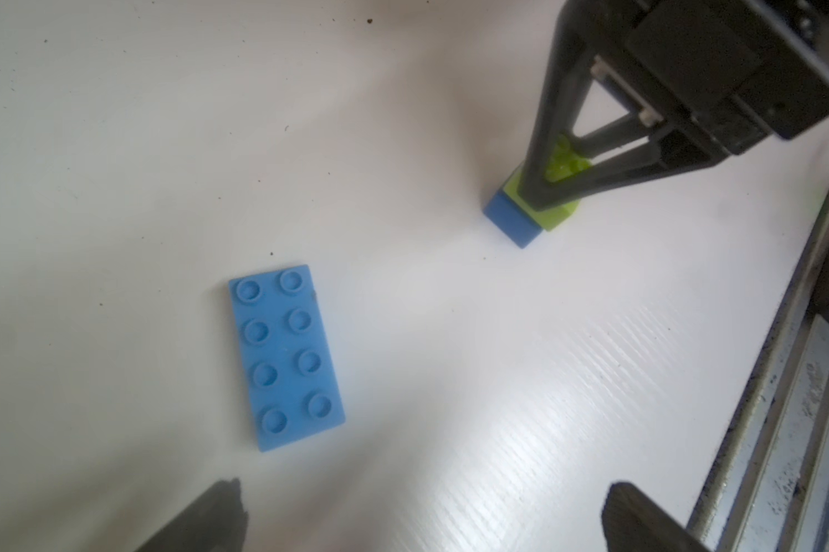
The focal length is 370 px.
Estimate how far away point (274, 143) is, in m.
0.19
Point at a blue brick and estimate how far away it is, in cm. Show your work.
Position in the image: (295, 399)
Edges: (267, 273), (303, 437)
Size in pixels = sqrt((303 - 267)^2 + (437 - 273)^2) = 168 px
True size: about 6.2 cm
Depth = focal length * true size / size in pixels = 370 * 6.2 / 168 = 13.7 cm
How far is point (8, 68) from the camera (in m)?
0.17
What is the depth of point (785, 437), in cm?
21.7
